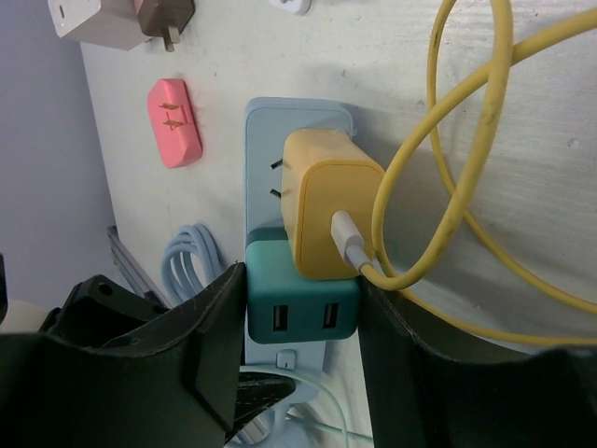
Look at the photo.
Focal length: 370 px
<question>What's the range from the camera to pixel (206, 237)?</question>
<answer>12.3 inches</answer>
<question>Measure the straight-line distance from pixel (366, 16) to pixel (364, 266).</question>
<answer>4.1 inches</answer>
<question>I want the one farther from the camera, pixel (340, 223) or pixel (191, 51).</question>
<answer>pixel (191, 51)</answer>
